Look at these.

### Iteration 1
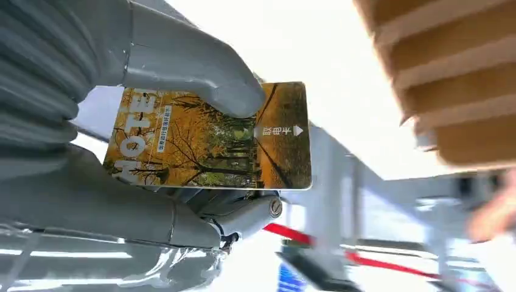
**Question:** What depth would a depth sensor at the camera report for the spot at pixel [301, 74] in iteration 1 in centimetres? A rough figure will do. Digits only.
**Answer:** 30


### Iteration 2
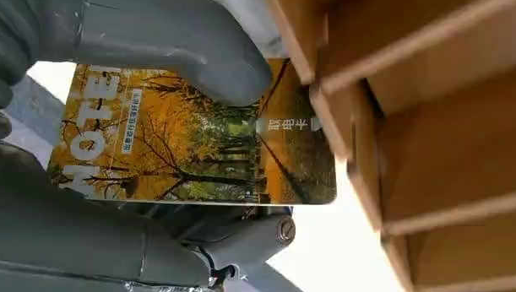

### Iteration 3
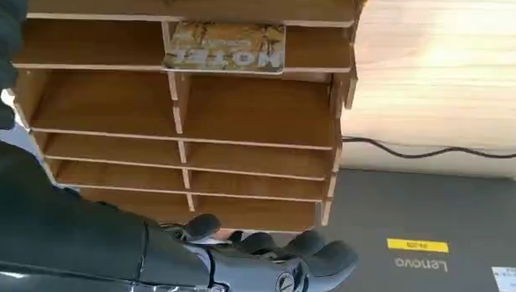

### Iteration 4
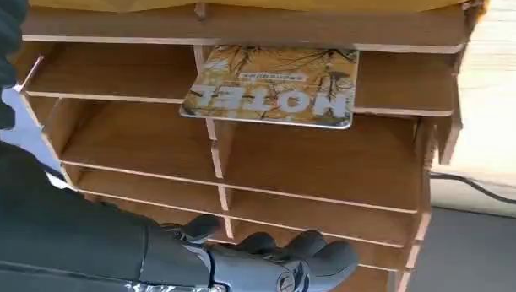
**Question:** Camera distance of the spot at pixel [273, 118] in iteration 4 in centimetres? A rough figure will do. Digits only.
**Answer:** 12

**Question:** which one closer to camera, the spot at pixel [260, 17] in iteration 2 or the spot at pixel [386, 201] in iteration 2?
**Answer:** spot at pixel [386, 201] in iteration 2

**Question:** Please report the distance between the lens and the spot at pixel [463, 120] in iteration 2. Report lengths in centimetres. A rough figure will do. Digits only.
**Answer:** 13

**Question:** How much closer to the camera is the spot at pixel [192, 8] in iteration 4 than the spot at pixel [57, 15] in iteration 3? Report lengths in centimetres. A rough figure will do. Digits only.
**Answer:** 4

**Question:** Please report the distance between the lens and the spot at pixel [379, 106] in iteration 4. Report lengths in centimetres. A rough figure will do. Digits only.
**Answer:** 14

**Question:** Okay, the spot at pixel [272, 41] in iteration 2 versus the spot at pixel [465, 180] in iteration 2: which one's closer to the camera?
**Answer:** spot at pixel [465, 180] in iteration 2

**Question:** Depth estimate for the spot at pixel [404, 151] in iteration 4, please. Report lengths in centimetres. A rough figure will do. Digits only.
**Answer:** 19

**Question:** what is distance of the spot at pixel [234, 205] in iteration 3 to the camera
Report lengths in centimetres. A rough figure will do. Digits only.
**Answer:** 29

